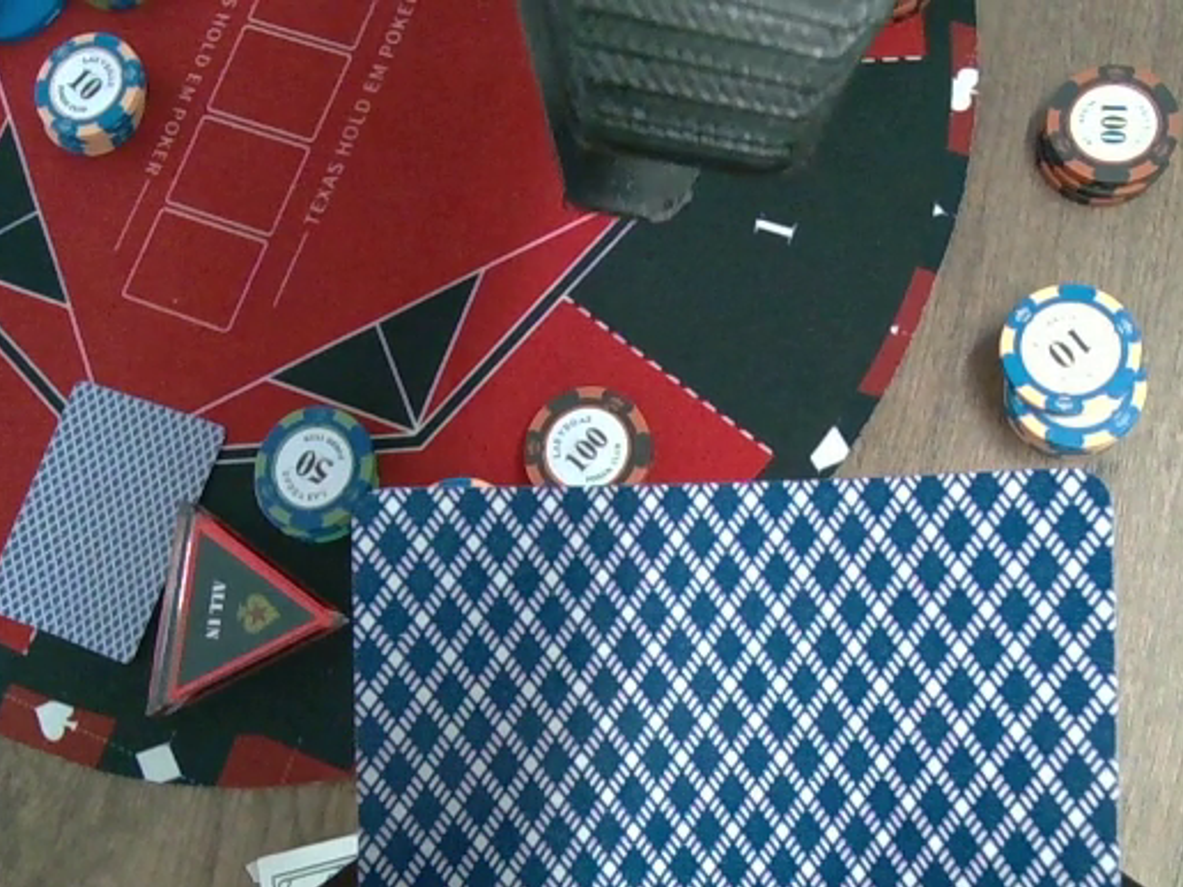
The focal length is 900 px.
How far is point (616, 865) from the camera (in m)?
0.072
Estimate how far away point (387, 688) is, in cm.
7.3
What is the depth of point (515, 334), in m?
0.296
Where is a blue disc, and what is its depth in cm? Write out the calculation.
Location: (313, 460)
Opposite edges: (280, 529), (348, 415)
Size in pixels = √((348 − 280)² + (529 − 415)²) = 133 px
Actual size ≈ 4.2 cm
Depth = focal length × actual size ÷ size in pixels = 900 × 4.2 ÷ 133 = 28.4 cm
